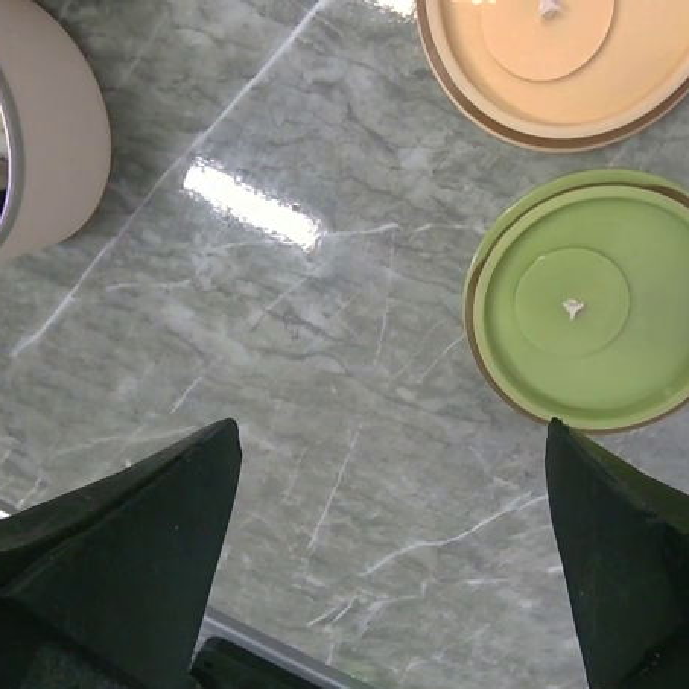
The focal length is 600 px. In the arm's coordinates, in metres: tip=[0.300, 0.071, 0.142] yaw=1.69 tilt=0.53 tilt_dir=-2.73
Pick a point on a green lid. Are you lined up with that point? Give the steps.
Green lid: at (604, 297)
Where the gripper would land: (449, 298)
Gap right in the image ~ 0.065 m
Gap up in the image ~ 0.006 m
Image right, in the arm's axes = (cos(yaw), sin(yaw)) = (cos(1.69), sin(1.69)) = (-0.119, 0.993)
Image up, in the arm's axes = (-sin(yaw), cos(yaw)) = (-0.993, -0.119)
Move = gap right * image right + gap up * image up = 0.065 * (-0.119, 0.993) + 0.006 * (-0.993, -0.119) = (-0.014, 0.064) m
New position = tip + move = (0.300, 0.071) + (-0.014, 0.064) = (0.286, 0.135) m
Distance to move = sqrt((-0.014)**2 + 0.064**2) = 0.066 m
Lined up (within 0.02 m)? 0.066 >= 0.02, so no
